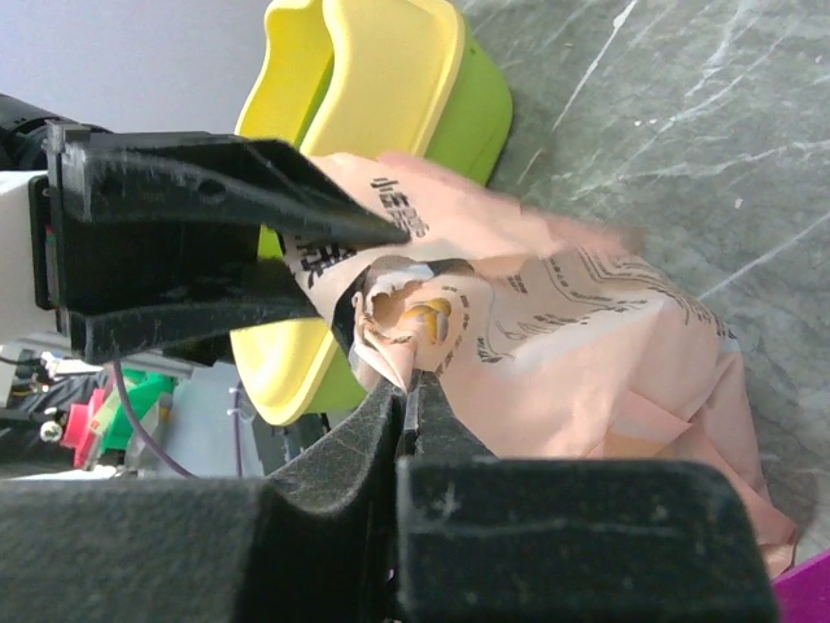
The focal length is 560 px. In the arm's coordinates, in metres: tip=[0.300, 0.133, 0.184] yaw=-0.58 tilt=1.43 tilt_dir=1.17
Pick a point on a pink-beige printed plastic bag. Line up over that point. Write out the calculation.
Pink-beige printed plastic bag: at (519, 304)
Spot straight below the gripper: (482, 399)
Gap right in the image ≈ 0.006 m
Gap up in the image ≈ 0.033 m
Image right, in the arm's axes = (cos(yaw), sin(yaw)) = (cos(-0.58), sin(-0.58)) = (0.836, -0.548)
Image up, in the arm's axes = (-sin(yaw), cos(yaw)) = (0.548, 0.836)
Move = gap right × image right + gap up × image up = 0.006 × (0.836, -0.548) + 0.033 × (0.548, 0.836) = (0.023, 0.024) m
Target = tip + move = (0.300, 0.133) + (0.023, 0.024) = (0.323, 0.157) m
Length of the move = √(0.023² + 0.024²) = 0.033 m
Lined up to begin with (within 0.02 m)? 0.033 ≥ 0.02, so no
